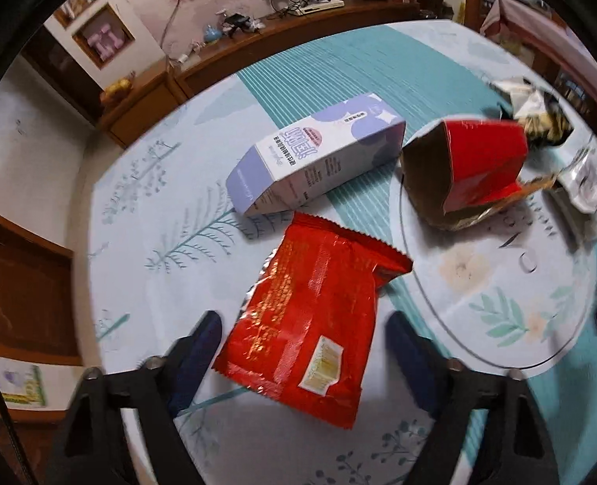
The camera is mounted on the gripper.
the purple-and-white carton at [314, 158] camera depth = 113 mm
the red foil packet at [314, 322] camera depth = 106 mm
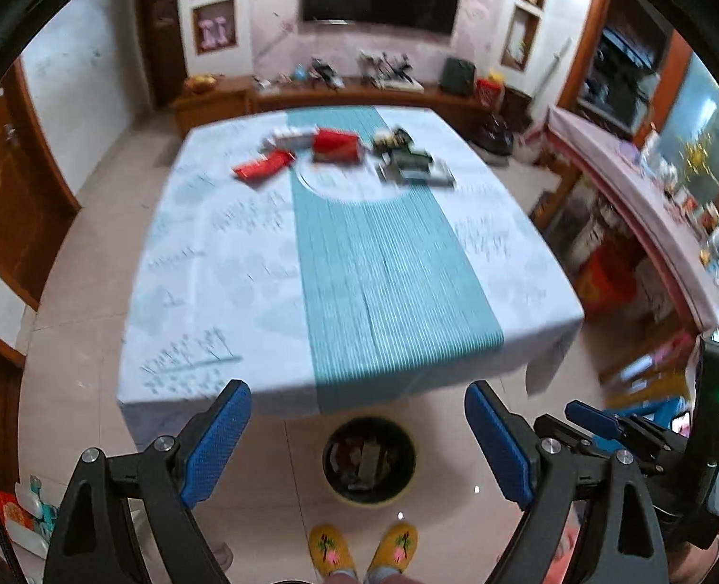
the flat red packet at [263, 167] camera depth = 451 mm
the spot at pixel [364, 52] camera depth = 1585 mm
